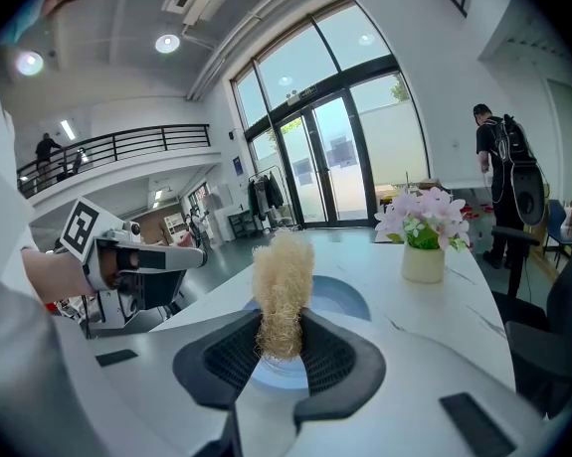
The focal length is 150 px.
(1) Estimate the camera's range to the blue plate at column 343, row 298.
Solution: The blue plate at column 343, row 298 sits about 0.29 meters away.
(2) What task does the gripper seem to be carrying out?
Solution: It seems to be scrubbing a blue plate with a fibrous tan sponge.
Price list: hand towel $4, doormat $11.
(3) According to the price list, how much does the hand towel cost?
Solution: The hand towel costs $4.
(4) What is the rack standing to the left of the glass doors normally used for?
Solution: Hanging clothes
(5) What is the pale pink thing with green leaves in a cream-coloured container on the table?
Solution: It is a bunch of flowers in a pot.
